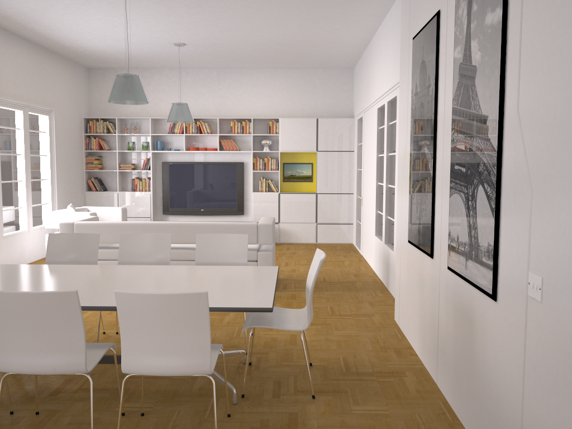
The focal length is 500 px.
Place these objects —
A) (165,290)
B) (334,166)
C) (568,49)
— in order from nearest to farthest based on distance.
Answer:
1. (568,49)
2. (165,290)
3. (334,166)

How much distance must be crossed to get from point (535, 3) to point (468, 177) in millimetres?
1028

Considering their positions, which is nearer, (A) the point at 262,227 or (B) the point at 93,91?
(A) the point at 262,227

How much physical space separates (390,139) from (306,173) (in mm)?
3779

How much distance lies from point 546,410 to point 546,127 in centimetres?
115

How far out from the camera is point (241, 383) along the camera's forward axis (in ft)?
11.6

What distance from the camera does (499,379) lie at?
96.9 inches

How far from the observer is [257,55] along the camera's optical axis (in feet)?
28.9

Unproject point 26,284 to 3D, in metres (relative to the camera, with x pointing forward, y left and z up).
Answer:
(3.47, 1.82, -0.56)

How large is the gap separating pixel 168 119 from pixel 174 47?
1.29 meters

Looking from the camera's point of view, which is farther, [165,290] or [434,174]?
[434,174]

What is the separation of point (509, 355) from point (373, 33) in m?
5.91

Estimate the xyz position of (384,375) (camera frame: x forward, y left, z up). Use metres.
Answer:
(3.70, -0.74, -1.28)

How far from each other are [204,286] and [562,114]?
2.41m

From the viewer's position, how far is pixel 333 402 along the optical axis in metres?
3.27

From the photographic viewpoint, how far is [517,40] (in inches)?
89.8

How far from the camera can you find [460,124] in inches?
119

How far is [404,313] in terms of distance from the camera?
4596 millimetres

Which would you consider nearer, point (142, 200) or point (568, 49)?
point (568, 49)

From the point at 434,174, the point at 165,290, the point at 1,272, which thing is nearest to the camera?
the point at 165,290

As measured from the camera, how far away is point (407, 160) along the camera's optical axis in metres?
4.49

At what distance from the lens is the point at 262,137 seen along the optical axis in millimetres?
10016

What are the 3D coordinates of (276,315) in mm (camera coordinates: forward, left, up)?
(3576, 67, -803)
